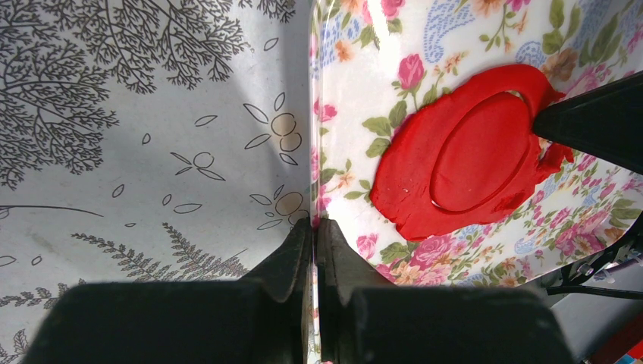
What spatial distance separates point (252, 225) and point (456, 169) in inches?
3.98

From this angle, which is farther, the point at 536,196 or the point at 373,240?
the point at 536,196

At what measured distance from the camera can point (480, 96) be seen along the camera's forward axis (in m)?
0.14

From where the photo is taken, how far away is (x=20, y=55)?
8.2 cm

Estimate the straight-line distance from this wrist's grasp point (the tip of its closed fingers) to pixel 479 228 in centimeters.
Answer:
11.9

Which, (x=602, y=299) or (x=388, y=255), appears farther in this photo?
(x=602, y=299)

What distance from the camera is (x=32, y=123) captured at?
0.09 meters

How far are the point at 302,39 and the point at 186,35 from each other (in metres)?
0.04

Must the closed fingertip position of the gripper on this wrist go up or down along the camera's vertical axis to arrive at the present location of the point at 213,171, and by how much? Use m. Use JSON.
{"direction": "up", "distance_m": 0.024}

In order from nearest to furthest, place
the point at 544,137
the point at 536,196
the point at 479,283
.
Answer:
1. the point at 544,137
2. the point at 536,196
3. the point at 479,283

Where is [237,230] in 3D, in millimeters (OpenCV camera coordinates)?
(-36, 19, 138)

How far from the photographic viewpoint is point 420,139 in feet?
0.46

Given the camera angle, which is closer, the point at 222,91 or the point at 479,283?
the point at 222,91

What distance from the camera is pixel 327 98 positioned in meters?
0.12

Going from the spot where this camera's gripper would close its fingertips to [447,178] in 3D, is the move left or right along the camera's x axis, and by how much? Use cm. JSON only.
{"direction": "right", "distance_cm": 6.3}

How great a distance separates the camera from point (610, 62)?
172 mm

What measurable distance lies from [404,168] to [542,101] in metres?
0.08

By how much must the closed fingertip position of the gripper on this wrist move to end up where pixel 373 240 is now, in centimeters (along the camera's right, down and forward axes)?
(2.9, 1.0, 2.3)

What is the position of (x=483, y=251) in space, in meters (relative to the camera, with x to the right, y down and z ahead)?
(0.113, 0.046, 0.228)

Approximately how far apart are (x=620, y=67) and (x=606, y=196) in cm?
13.1

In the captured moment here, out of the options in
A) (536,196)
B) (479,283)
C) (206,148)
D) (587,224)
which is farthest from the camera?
(587,224)

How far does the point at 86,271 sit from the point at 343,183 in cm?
10.5

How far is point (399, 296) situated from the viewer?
0.03m

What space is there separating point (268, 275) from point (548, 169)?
19.6cm

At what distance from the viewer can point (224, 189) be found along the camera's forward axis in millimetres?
125

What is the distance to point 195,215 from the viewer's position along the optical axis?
4.95 inches

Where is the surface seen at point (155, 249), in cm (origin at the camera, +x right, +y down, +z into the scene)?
(-6.6, 2.5, 12.7)
